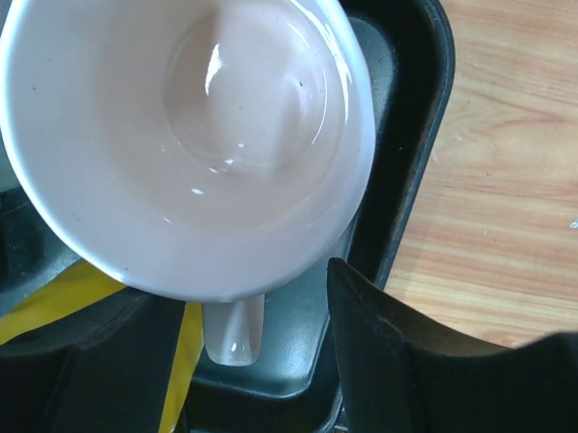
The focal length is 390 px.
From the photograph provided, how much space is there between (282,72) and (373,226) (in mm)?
79

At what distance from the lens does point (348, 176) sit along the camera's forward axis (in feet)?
0.280

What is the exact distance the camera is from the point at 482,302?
0.199 metres

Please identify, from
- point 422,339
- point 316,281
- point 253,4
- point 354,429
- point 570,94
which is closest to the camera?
point 422,339

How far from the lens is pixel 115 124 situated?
11.3 cm

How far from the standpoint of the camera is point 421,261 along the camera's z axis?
193mm

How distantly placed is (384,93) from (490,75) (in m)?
0.041

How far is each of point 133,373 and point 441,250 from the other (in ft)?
0.491

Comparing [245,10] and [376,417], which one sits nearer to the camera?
[376,417]

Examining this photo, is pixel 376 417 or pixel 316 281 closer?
pixel 376 417

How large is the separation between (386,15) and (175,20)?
7.8 centimetres

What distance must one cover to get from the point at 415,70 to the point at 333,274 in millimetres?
85

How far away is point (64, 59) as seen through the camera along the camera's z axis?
9.2 centimetres

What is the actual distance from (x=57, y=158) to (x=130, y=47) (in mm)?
40

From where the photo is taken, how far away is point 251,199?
126 mm

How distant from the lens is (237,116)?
13.8 centimetres

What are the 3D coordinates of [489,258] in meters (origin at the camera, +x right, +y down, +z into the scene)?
(0.096, 0.020, 0.190)

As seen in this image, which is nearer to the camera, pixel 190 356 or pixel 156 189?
pixel 156 189

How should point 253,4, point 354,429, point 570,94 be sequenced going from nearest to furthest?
point 354,429, point 253,4, point 570,94

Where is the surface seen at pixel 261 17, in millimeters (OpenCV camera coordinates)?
(-9, -63, 123)

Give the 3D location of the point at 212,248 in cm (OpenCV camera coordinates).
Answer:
(-2.1, 0.9, 10.8)

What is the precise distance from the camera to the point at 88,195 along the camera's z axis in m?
0.103

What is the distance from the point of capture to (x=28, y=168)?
0.089m
